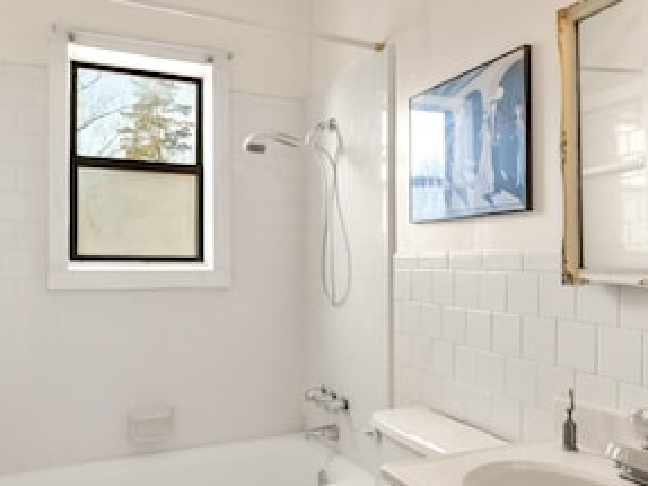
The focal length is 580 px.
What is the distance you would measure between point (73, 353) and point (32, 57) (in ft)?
4.01

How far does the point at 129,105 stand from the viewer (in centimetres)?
269

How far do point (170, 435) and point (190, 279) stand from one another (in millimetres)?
693

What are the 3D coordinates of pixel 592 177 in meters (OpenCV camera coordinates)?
(0.60, -0.14, 1.32)

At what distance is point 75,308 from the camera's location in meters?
2.41

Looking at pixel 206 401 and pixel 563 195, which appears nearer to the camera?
pixel 563 195

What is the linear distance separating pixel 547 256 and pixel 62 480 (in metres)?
2.02

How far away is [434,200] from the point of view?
1.87 metres

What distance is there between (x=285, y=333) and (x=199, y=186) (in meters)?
0.82

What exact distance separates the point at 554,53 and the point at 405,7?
78 cm

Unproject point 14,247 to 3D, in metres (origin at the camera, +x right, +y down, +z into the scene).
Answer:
(-1.25, 0.02, 2.33)

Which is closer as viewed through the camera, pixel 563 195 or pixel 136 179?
pixel 563 195

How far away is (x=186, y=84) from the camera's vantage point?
2.78m

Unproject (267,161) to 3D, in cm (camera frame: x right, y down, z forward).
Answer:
(-27, -38, 277)

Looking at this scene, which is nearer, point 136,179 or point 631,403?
point 631,403

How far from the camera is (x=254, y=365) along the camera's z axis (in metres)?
2.71

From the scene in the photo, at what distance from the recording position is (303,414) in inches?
109

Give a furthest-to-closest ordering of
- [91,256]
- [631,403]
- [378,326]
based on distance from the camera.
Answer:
[91,256]
[378,326]
[631,403]

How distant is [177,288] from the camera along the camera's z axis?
259 cm

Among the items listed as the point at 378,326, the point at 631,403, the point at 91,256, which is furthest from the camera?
the point at 91,256

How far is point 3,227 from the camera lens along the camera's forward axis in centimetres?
232

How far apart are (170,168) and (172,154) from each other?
7cm

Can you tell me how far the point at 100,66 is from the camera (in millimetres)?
2635
